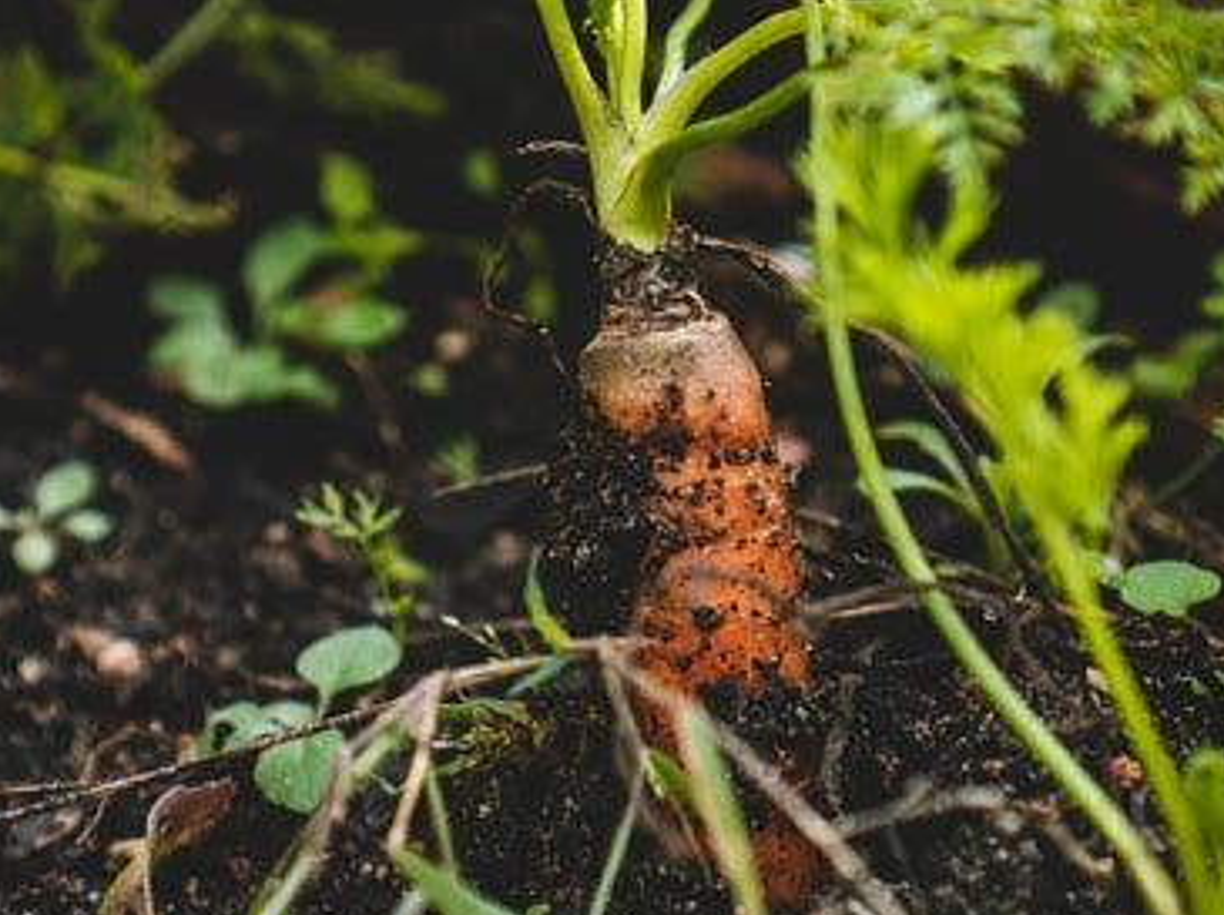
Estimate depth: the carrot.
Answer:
Roughly 0.432 m.
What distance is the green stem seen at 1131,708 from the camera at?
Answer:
Approximately 0.372 m.
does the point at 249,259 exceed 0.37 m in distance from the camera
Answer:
Yes
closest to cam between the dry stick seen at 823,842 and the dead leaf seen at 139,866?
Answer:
It's the dry stick.
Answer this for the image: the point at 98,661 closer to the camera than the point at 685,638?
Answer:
No
